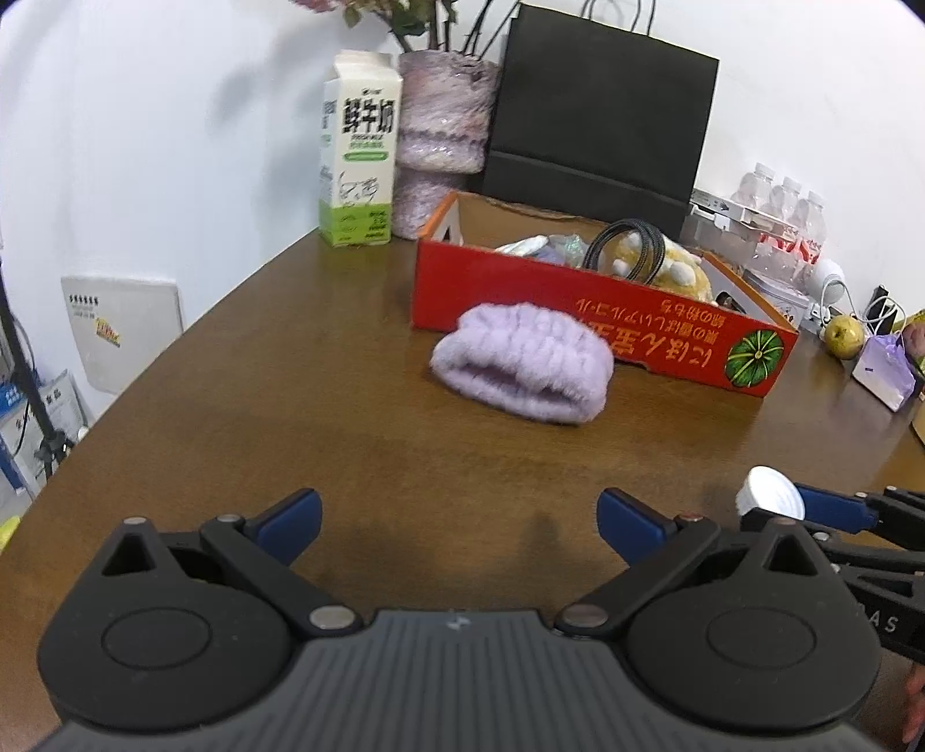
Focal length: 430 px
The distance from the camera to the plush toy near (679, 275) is 31.3 cm.
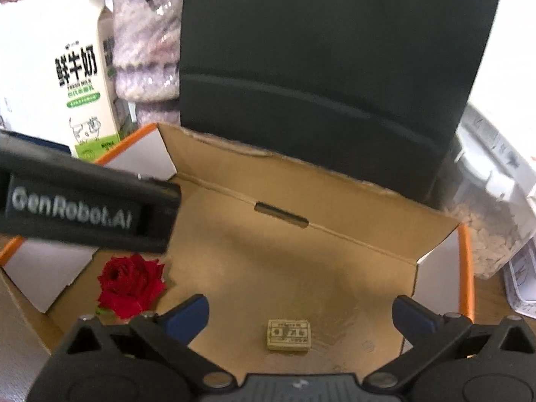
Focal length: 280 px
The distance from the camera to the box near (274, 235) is 26.9 cm.
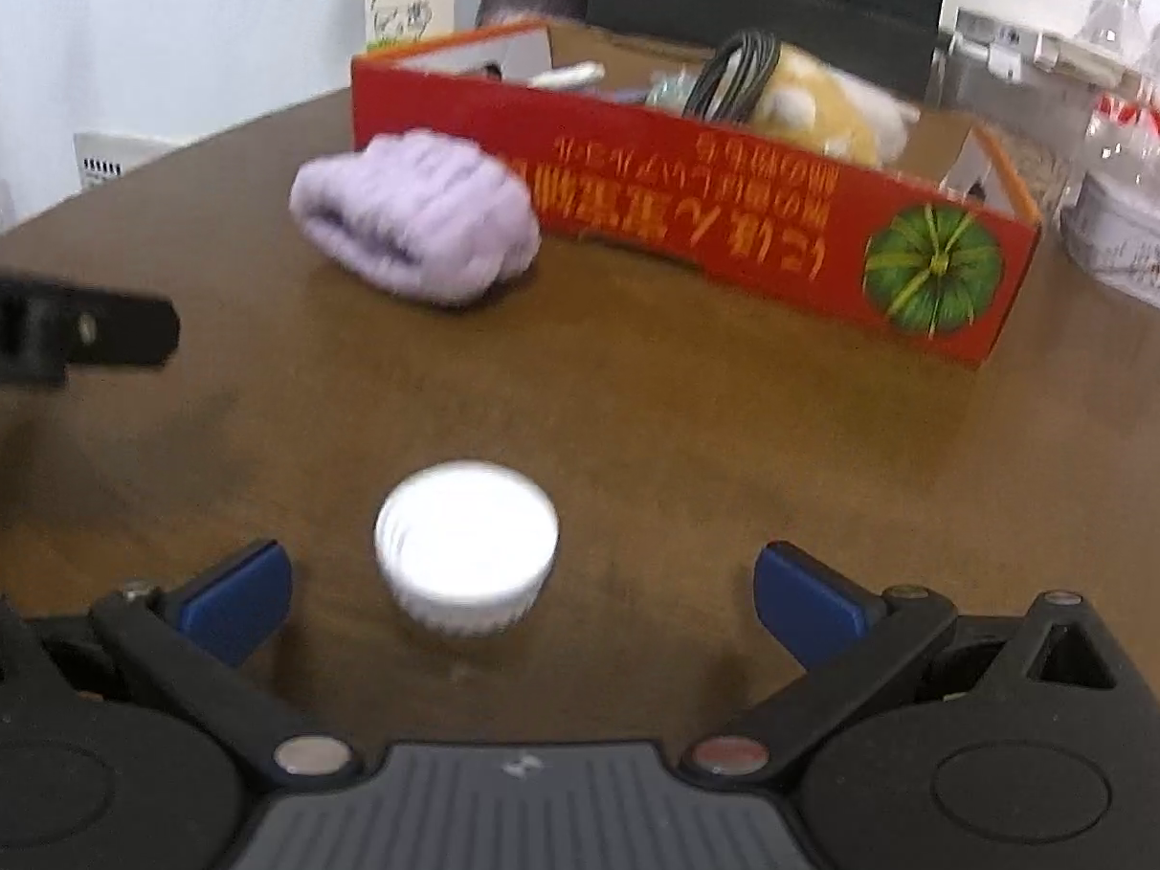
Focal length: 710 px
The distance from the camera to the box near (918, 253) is 24.7 cm.
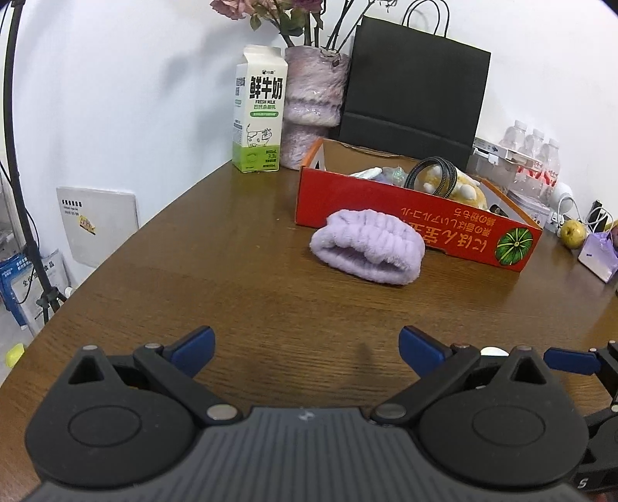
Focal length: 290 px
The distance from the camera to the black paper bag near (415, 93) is 42.8 cm.
